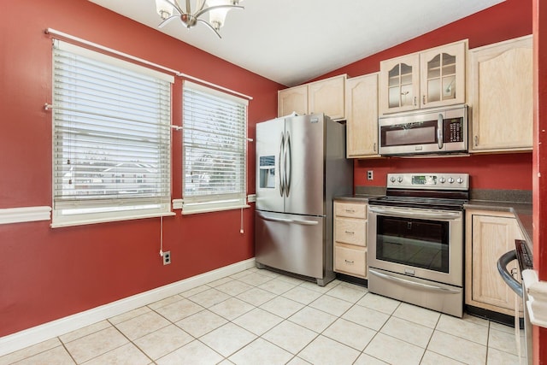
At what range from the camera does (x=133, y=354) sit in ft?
5.89

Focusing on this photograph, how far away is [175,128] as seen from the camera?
8.73 ft

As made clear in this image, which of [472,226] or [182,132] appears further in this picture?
[182,132]

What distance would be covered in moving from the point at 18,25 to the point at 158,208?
1612 millimetres

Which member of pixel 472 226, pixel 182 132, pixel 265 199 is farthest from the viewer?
pixel 265 199

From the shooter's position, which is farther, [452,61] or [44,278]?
[452,61]

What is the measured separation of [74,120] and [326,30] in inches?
93.6

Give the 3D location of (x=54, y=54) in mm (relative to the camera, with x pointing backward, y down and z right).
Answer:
(-1975, -920, -1573)

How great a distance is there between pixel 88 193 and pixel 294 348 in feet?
6.28

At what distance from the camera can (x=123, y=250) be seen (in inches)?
91.9

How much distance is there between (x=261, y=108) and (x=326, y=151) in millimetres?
1185

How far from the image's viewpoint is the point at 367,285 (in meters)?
2.89

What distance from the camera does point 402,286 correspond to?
254cm

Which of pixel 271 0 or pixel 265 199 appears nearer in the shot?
pixel 271 0

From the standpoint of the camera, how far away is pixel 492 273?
7.13 ft

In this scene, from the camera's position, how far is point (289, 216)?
313cm

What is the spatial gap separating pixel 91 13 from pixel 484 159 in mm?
3643

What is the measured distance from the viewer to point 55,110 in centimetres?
198

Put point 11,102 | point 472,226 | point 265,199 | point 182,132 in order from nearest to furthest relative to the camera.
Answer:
point 11,102, point 472,226, point 182,132, point 265,199

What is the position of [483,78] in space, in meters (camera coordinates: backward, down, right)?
(-2.37, -0.90, 1.80)

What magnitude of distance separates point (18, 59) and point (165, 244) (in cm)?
175

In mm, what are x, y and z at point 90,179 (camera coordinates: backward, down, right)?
(-2150, -20, -1432)

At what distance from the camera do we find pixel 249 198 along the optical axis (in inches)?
136
